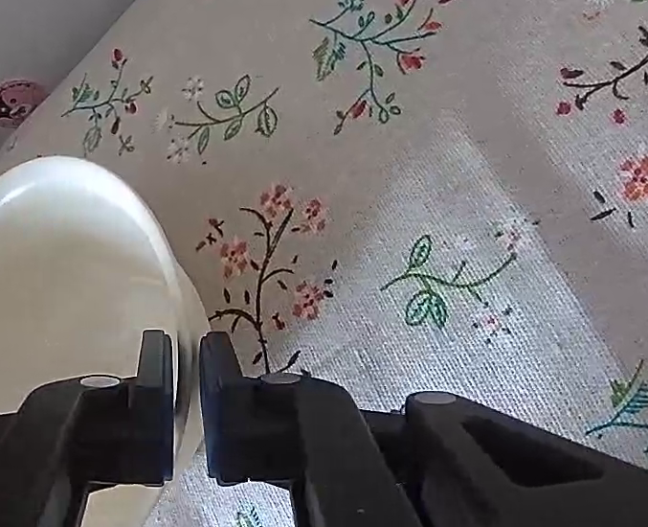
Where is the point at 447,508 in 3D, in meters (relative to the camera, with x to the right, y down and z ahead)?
(0.014, 0.026, 0.072)

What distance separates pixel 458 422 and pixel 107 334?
5.05 inches

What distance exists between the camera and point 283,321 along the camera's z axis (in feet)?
0.628

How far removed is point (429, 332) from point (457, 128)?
0.051 meters

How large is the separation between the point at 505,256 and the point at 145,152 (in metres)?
0.131

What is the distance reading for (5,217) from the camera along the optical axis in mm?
181

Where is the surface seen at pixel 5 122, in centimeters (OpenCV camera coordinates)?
(-15.0, -6.6, 30.8)

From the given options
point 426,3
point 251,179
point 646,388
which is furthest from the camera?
point 251,179

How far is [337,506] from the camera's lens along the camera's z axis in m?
0.067

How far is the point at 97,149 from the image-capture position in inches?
9.74

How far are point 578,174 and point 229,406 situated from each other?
3.93 inches

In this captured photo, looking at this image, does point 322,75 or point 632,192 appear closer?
point 632,192

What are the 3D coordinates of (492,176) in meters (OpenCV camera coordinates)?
(0.041, -0.020, 0.168)

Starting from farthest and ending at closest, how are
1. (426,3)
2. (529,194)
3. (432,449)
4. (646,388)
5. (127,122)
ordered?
(127,122), (426,3), (529,194), (646,388), (432,449)

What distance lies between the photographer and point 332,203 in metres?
0.191

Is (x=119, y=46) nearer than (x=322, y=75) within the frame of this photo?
No

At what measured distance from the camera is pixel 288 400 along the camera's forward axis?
3.98 inches

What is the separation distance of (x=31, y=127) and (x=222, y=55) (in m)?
0.100

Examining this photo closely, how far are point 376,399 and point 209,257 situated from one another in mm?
69

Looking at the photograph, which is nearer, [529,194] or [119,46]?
[529,194]

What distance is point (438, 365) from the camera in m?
0.166

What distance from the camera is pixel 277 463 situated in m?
0.099

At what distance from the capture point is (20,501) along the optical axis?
0.060 metres
